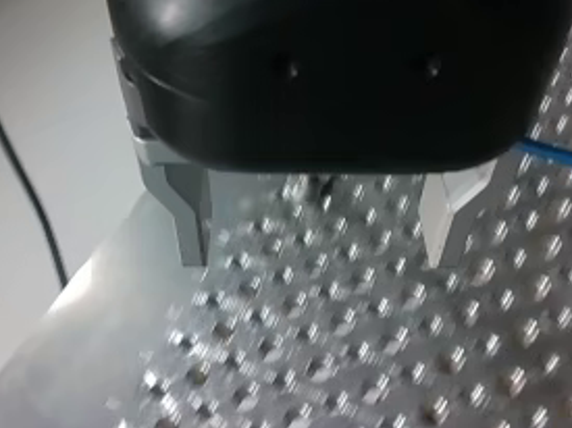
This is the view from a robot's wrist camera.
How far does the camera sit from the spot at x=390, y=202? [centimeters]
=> 27.1 cm.
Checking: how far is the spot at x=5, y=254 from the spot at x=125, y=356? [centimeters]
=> 107.0 cm.
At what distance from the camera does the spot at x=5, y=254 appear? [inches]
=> 47.1 in.
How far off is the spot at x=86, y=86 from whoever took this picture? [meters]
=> 1.487 m.
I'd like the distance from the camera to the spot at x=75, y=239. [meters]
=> 1.172 m.
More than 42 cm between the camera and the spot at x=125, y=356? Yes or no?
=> No.
